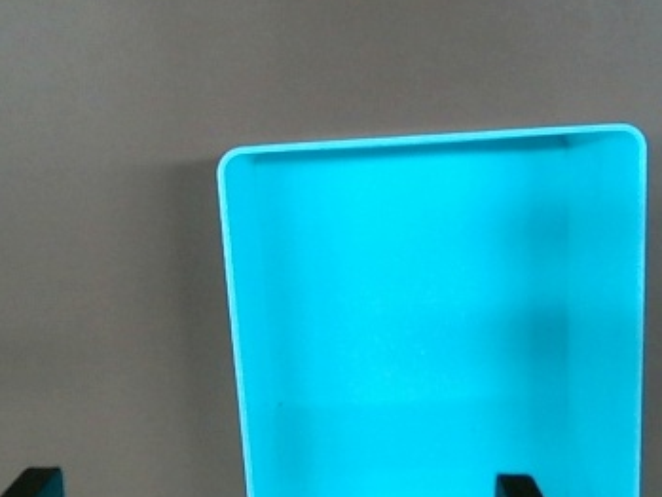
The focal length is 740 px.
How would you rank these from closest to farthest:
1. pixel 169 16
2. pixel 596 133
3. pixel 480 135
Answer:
pixel 480 135
pixel 596 133
pixel 169 16

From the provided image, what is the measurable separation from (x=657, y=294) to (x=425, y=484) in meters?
0.220

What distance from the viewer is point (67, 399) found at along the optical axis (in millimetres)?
539

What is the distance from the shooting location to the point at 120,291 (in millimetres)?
524

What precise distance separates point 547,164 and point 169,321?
289 mm

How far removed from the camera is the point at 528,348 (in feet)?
1.755

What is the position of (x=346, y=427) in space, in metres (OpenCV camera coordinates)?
(0.011, 0.131, 0.545)

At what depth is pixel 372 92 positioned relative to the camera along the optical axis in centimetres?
49.9

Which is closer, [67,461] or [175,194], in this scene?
[175,194]

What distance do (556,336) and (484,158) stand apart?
0.463 feet

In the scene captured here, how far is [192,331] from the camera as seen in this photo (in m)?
0.531

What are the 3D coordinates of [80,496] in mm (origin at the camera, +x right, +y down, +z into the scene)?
(-187, 185, 555)

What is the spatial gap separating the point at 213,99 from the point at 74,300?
0.572 feet

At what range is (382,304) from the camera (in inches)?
20.74

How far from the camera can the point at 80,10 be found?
484 mm

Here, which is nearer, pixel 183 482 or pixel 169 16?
pixel 169 16

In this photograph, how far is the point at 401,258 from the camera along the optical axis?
52.1 centimetres

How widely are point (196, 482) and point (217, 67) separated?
305 millimetres

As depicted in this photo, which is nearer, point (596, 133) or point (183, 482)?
point (596, 133)

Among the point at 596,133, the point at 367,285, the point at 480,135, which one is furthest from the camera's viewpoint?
the point at 367,285

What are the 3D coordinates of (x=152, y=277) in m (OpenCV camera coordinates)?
(-0.126, 0.020, 0.522)

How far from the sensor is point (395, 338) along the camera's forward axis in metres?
0.532

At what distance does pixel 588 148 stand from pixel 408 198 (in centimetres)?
12.3
